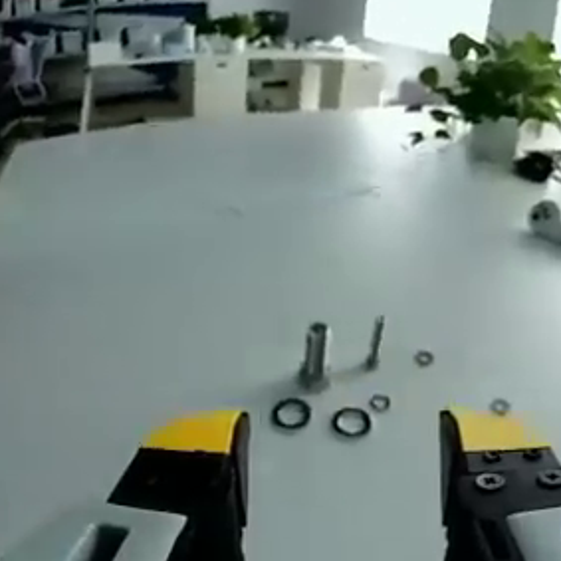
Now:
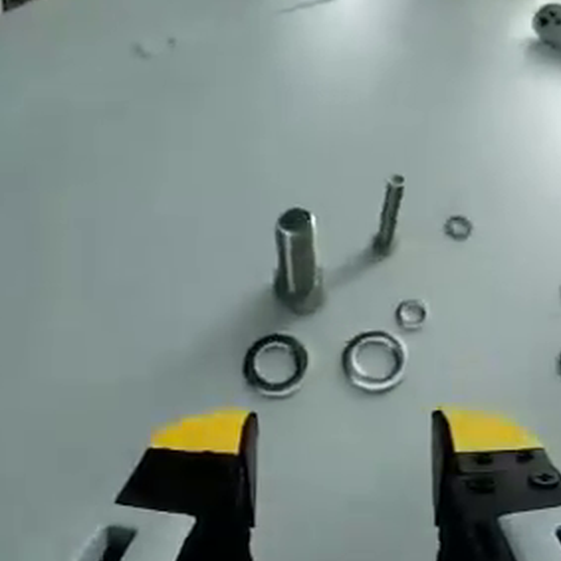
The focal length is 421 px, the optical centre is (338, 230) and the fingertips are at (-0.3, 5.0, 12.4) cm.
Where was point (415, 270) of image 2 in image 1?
[388, 379]
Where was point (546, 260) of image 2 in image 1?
[484, 384]
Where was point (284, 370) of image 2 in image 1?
[296, 419]
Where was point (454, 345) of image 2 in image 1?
[406, 424]
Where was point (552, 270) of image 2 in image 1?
[487, 390]
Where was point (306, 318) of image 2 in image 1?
[314, 394]
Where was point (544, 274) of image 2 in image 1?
[481, 392]
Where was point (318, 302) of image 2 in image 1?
[324, 386]
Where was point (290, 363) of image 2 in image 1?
[300, 416]
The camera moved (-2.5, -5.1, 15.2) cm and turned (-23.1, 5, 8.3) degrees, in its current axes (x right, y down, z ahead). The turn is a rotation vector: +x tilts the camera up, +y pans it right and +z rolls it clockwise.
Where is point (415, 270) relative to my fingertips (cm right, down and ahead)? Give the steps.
Same point in image 1: (388, 379)
Lens distortion: too large to triangulate
Depth by eye ≈ 26.0 cm
Right of the camera = (x − centre x) × depth / focal length = (415 − 338) × 26.0 / 421 = 4.8 cm
Down from the camera = (y − centre y) × depth / focal length = (270 − 230) × 26.0 / 421 = 2.5 cm
From the fingertips = (right, down, depth) − fingertips = (4.8, 2.5, 26.0) − (-0.3, 5.0, 12.4) = (5.1, -2.5, 13.6) cm
Between the fingers? no
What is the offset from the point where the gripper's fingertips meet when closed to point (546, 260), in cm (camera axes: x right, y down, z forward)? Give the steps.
Same point in image 1: (484, 384)
Lens distortion: significant, but it mostly cancels in the depth
Without the rotation = (484, 384) rotated by (23.1, -5, -8.3) degrees = (445, 189)
Parallax in x = 445 − 546 = -101 px
Pixels from centre = 445 − 338 = 107 px
Depth = (focal length × move right − pixels from centre × move ahead) / parallax = (421 × (-2.5) − 107 × 15.2) / (-101) = (-1052.5 − 1626.4) / (-101) = -2678.9 / (-101) = 26.5 cm
Right of the camera ≈ 14.3 cm
Down from the camera ≈ 2.1 cm
From the fingertips = (right, down, depth) − fingertips = (14.3, 2.1, 26.5) − (-0.3, 5.0, 12.4) = (14.6, -2.9, 14.1) cm
Between the fingers? no
